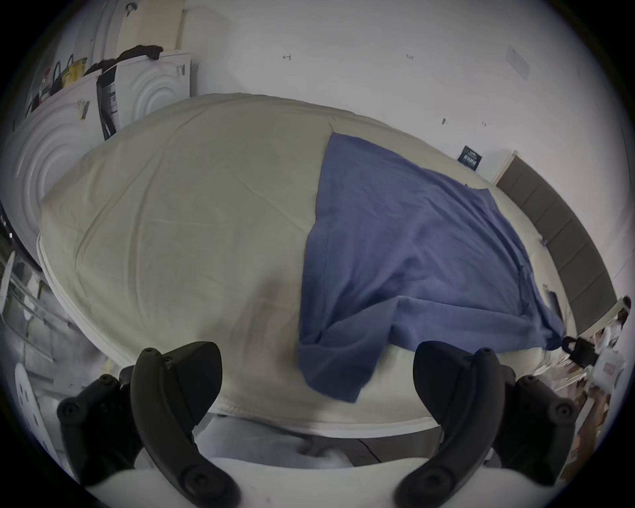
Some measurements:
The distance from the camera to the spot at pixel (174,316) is 0.118 m.
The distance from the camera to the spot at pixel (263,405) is 0.102 m.
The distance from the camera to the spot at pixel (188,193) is 0.203 m.
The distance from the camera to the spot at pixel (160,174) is 0.217 m.
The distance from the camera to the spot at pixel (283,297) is 0.151 m.
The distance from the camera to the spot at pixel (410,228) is 0.232 m.
